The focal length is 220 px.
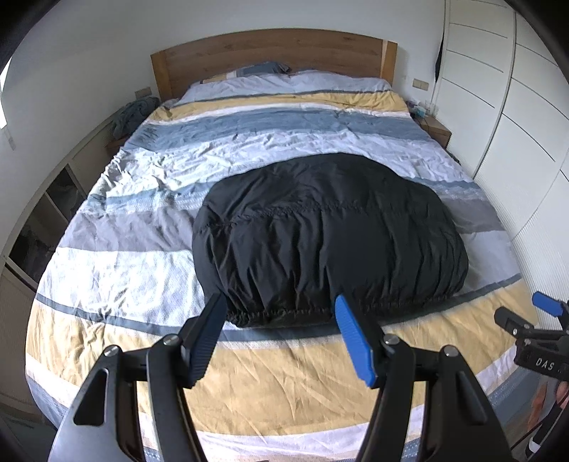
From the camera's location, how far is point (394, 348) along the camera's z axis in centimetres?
6.7

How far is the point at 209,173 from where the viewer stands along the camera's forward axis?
657 millimetres

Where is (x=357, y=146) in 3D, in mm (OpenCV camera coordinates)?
(290, -351, 746)

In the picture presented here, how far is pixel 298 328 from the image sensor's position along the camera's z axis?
0.365m

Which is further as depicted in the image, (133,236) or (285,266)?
(133,236)

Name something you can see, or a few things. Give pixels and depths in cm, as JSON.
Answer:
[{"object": "wooden headboard", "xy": [270, 53], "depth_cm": 112.0}, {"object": "striped bed cover", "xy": [270, 373], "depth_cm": 31.6}, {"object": "black padded garment", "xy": [330, 238], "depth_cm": 31.7}]

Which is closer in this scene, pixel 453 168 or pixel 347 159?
pixel 347 159

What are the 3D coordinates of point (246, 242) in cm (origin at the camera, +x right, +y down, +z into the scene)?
(-5.2, 0.6, 32.0)

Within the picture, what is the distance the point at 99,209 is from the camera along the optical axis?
0.564 meters

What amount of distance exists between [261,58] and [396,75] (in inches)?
42.51

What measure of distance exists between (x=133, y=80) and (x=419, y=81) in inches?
94.27

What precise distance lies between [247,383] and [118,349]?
0.315m

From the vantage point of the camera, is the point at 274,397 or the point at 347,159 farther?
the point at 347,159

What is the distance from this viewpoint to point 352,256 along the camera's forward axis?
303mm

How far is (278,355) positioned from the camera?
13.19 inches

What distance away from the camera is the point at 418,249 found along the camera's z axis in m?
0.317

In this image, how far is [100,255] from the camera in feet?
1.481

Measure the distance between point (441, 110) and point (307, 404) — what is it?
2.151m
